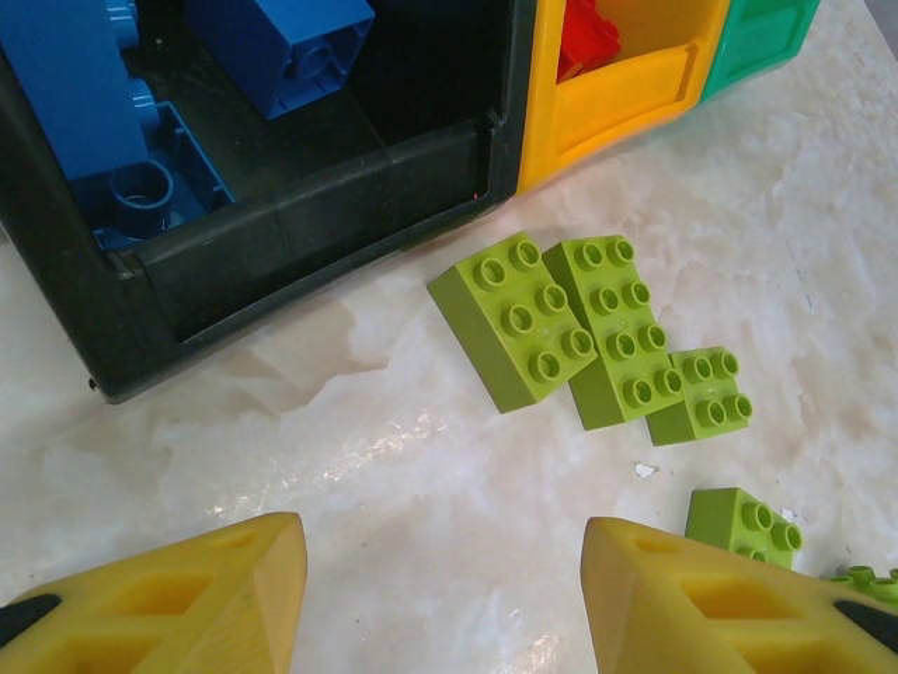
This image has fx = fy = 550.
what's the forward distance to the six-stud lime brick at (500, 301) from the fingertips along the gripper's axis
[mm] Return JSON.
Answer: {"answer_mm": 86}
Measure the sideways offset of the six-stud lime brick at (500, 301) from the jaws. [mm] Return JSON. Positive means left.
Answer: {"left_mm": -17}
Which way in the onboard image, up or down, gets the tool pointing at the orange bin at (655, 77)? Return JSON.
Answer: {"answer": "up"}
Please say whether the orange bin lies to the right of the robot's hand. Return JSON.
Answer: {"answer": true}
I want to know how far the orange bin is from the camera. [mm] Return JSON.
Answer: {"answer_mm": 200}
